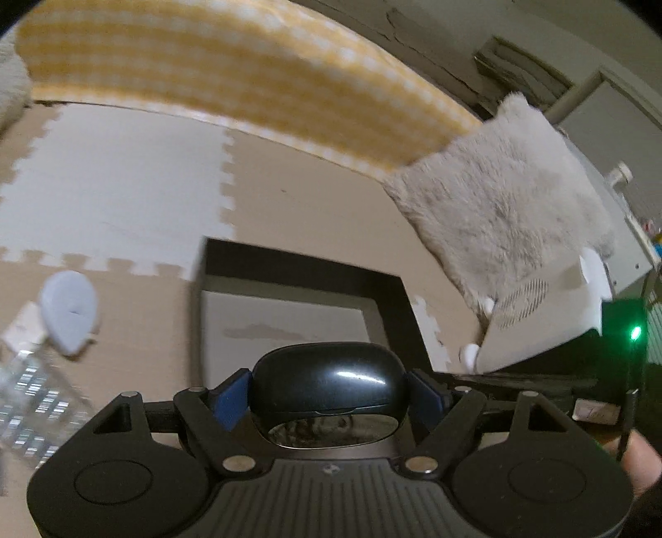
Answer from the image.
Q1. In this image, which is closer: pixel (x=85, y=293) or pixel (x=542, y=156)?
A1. pixel (x=85, y=293)

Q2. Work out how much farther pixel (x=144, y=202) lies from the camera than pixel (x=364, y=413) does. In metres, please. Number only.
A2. 0.148

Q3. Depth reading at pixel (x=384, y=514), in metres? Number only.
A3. 0.046

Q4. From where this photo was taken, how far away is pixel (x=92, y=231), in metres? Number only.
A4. 0.223

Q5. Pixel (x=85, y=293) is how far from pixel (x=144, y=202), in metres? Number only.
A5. 0.139

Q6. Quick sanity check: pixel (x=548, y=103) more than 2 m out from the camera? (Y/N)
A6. N

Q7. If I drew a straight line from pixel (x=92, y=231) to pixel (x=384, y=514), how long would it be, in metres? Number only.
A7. 0.314

